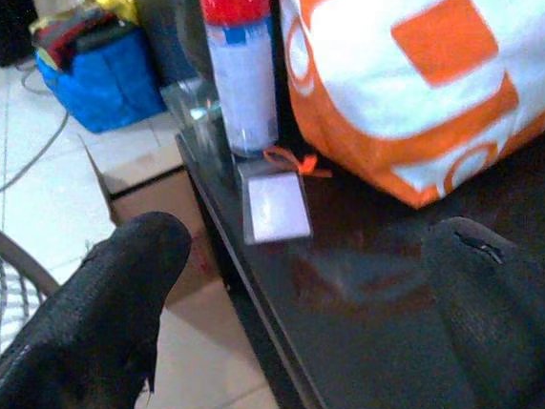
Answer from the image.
Input: Which sits in front relative to the camera, the red-capped spray can or the spot at (500, 406)?
Output: the spot at (500, 406)
Input: Give the depth of the spot at (365, 82) relative to the camera. I need it in cm.
Output: 28.1 centimeters
Input: Relative to the camera, is the spot at (158, 246) nearer than the spot at (302, 106)?
Output: yes
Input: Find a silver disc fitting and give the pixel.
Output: I don't see the silver disc fitting anywhere in the frame.
